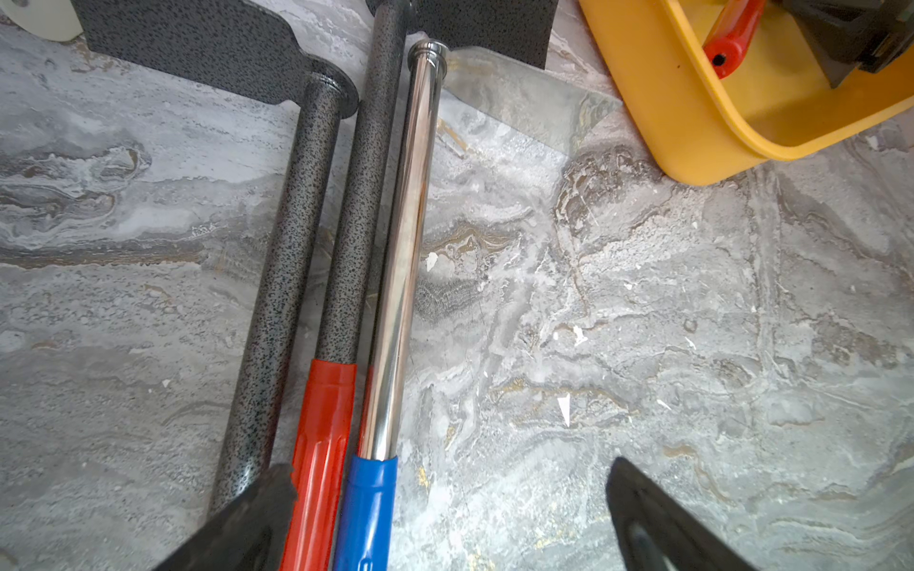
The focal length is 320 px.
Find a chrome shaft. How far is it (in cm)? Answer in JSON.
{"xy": [430, 52], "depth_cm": 21.0}
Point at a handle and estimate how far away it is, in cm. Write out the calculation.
Location: (366, 520)
Edges: (342, 511), (392, 517)
Span in pixels = √((392 - 342)² + (517 - 511)²) = 50 px
Actual span ≈ 2.4 cm
Depth = focal length × actual span / span in pixels = 320 × 2.4 / 50 = 15.4 cm
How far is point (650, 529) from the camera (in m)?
0.075
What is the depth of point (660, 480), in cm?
22.4
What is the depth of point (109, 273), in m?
0.169
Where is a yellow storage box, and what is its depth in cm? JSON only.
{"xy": [715, 125], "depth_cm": 21.0}
